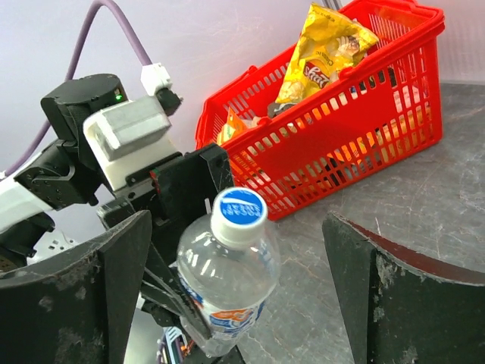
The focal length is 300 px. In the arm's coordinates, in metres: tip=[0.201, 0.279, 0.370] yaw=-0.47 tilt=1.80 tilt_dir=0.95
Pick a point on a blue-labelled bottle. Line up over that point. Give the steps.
Blue-labelled bottle: at (228, 258)
Going straight down, the gripper lands at: (246, 229)
Offset right in the picture ~ -0.026 m
Offset up in the picture ~ 0.007 m (measured in the arm's xy plane; from this camera angle, the point appears below the landing spot)
Picture right, in the arm's axes = (cos(yaw), sin(yaw)) = (cos(-0.47), sin(-0.47)) = (0.892, -0.453)
Picture up, in the arm's axes = (-sin(yaw), cos(yaw)) = (0.453, 0.892)
Move = offset right * picture right + offset up * picture up = -0.026 * (0.892, -0.453) + 0.007 * (0.453, 0.892) = (-0.020, 0.018) m
Target = tip + move = (0.201, 0.279) + (-0.020, 0.018) = (0.181, 0.297) m
Distance to move = sqrt((-0.020)**2 + 0.018**2) = 0.027 m
Lined up to begin with (within 0.02 m)? 0.027 >= 0.02, so no
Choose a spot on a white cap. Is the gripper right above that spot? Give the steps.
White cap: at (239, 210)
Going straight down, the gripper lands at: (246, 229)
Offset right in the picture ~ -0.001 m
Offset up in the picture ~ 0.012 m
Picture right, in the arm's axes = (cos(yaw), sin(yaw)) = (cos(-0.47), sin(-0.47)) = (0.892, -0.453)
Picture up, in the arm's axes = (-sin(yaw), cos(yaw)) = (0.453, 0.892)
Move = offset right * picture right + offset up * picture up = -0.001 * (0.892, -0.453) + 0.012 * (0.453, 0.892) = (0.005, 0.011) m
Target = tip + move = (0.201, 0.279) + (0.005, 0.011) = (0.206, 0.290) m
Distance to move = sqrt(0.005**2 + 0.011**2) = 0.012 m
Lined up (within 0.02 m)? 0.012 < 0.02, so yes
